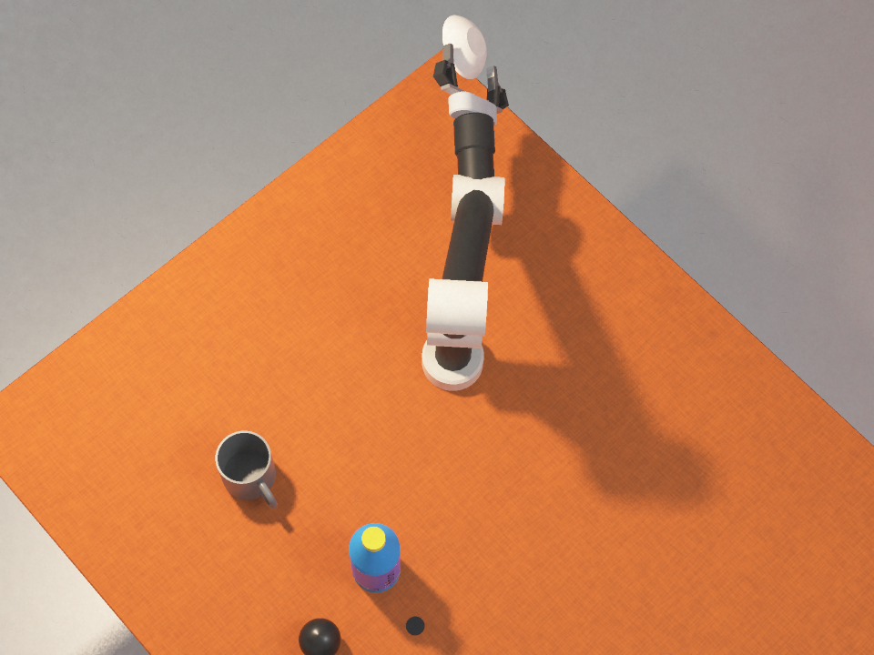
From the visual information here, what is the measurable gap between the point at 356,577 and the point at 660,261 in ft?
2.195

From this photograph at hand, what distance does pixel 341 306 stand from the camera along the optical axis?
2.210 m

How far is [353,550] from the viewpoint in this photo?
1.939 m

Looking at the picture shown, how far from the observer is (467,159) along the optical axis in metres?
2.138

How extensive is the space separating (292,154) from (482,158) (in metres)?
1.284

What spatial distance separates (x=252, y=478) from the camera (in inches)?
82.67

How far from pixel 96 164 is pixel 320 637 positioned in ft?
5.536

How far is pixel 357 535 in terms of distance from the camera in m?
1.945

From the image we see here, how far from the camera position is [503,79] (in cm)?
343.6

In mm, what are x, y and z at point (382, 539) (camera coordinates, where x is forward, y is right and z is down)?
(1903, -69, 272)

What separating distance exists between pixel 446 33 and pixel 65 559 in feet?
4.672

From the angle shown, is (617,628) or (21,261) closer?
(617,628)

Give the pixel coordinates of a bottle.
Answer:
(375, 558)

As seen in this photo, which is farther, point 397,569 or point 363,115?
point 363,115

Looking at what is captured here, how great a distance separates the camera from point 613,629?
2030 millimetres

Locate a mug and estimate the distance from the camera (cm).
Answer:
(247, 467), 210.6 cm

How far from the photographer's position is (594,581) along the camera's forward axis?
2055 millimetres

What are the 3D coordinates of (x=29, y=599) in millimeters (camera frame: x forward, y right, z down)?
(2949, -808, 539)

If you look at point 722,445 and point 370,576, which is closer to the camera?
point 370,576
